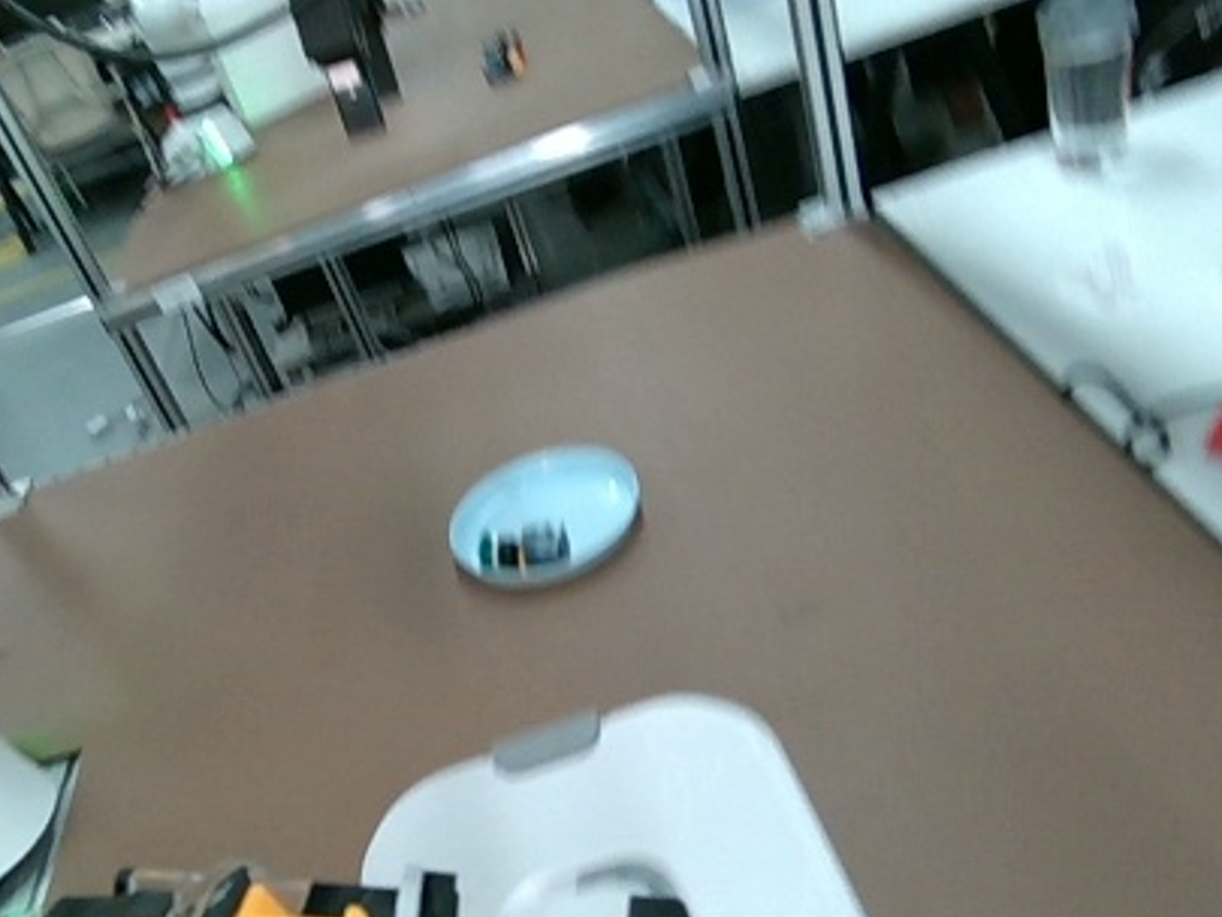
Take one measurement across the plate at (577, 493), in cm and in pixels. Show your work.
Actual span ≈ 17.8 cm
Edge pixels: (454, 548), (637, 487)
Span in the image = √((637 - 454)² + (548 - 487)²) = 193 px
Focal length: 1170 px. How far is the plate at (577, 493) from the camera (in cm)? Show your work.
Distance from the camera = focal length × actual span / span in the image = 1170 × 17.8 / 193 = 107.9 cm
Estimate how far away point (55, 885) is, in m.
0.939
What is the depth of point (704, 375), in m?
1.229
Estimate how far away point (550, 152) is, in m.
1.990
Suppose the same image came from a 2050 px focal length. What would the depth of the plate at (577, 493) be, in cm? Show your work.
Distance from the camera = focal length × actual span / span in the image = 2050 × 17.8 / 193 = 189.1 cm
